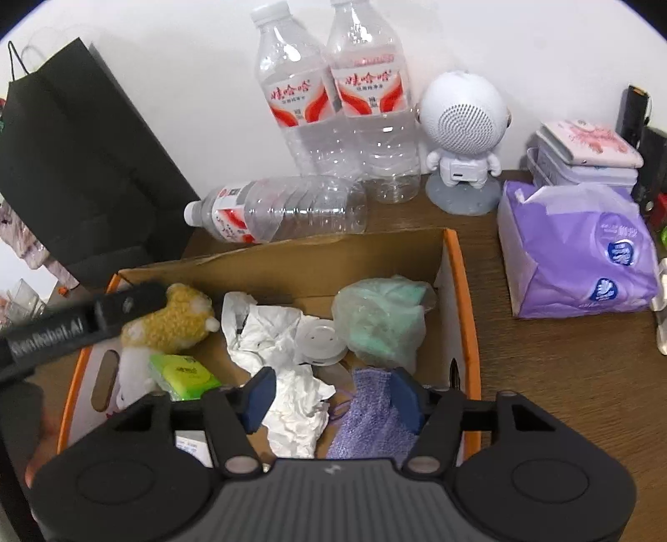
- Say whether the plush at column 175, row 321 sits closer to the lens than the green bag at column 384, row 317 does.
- no
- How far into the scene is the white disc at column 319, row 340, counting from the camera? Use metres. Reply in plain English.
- The white disc at column 319, row 340 has a depth from the camera of 0.228 metres.
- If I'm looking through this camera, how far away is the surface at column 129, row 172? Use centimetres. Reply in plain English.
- From the lens, the surface at column 129, row 172 is about 27.8 centimetres away.
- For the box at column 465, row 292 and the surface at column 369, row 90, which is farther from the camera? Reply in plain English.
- Of the box at column 465, row 292 and the surface at column 369, row 90, the more distant from the viewpoint is the surface at column 369, row 90.
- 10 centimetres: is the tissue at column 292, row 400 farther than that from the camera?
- yes
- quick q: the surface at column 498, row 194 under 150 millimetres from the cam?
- no
